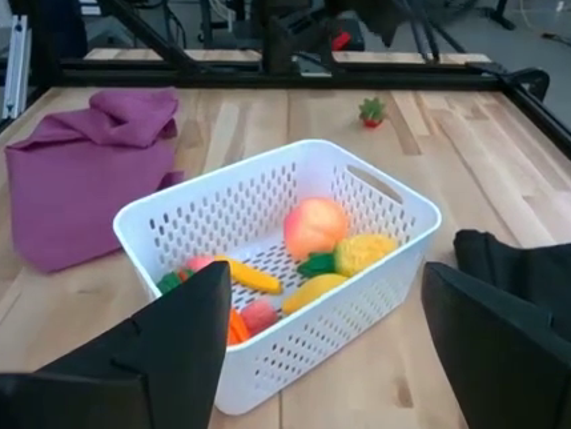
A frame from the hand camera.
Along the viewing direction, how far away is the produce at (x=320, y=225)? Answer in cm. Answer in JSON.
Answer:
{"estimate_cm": 35}
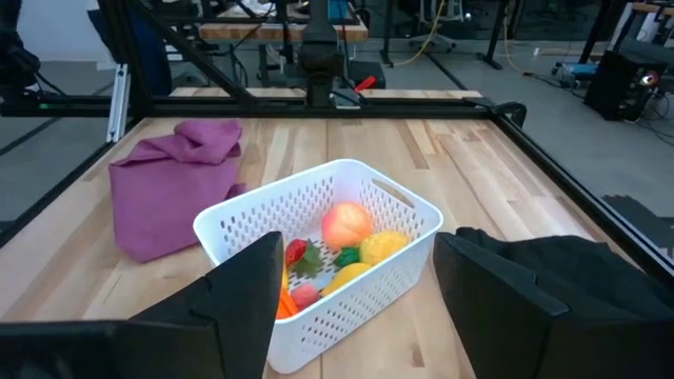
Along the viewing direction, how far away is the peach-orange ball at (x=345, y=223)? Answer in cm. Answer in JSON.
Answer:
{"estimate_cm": 37}
